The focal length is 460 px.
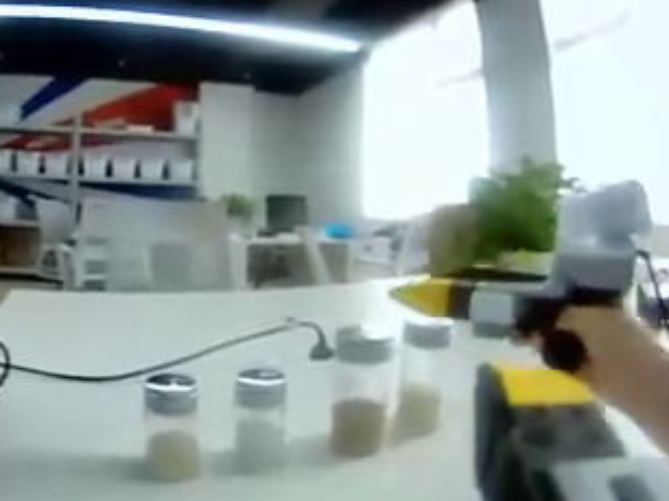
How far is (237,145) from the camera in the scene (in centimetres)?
522.1

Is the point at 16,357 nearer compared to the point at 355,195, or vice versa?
the point at 16,357

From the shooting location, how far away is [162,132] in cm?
471.6

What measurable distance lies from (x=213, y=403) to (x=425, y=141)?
3.602 meters

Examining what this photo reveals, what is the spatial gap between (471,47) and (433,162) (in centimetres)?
100.7

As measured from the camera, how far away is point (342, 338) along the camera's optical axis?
424mm

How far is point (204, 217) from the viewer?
1585 mm

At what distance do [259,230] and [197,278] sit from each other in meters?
1.896

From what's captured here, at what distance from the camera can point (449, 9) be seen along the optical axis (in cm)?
332.4

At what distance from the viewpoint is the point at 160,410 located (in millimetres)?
336

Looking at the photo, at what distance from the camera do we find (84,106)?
439.6 centimetres

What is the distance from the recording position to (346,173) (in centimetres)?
486.6

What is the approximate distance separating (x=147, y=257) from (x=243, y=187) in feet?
12.846

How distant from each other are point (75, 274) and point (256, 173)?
3.370m

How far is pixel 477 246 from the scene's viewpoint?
114.0cm

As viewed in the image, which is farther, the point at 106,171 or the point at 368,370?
the point at 106,171

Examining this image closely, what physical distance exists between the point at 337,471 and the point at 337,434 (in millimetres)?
45

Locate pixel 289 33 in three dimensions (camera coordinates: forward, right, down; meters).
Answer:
(3.794, -0.355, -1.949)

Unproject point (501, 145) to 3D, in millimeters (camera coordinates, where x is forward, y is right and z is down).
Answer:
(3026, 1208, -683)

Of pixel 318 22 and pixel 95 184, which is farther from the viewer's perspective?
pixel 95 184

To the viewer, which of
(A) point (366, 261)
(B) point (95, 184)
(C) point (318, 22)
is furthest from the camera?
(B) point (95, 184)

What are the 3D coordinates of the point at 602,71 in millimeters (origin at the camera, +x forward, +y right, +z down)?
(2271, 1688, -957)

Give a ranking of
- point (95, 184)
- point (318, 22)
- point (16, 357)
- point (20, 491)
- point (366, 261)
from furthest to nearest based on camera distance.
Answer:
1. point (95, 184)
2. point (318, 22)
3. point (366, 261)
4. point (16, 357)
5. point (20, 491)
